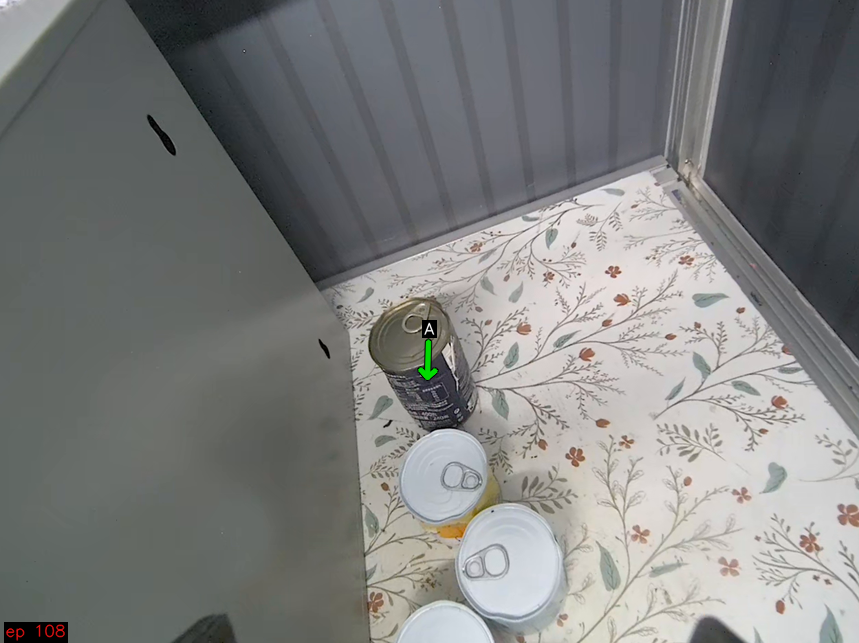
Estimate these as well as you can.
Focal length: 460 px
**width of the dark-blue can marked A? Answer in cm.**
6.9 centimetres wide.

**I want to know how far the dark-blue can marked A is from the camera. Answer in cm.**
Its depth is about 39.0 centimetres.

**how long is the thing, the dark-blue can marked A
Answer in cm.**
It measures roughly 12.1 centimetres.

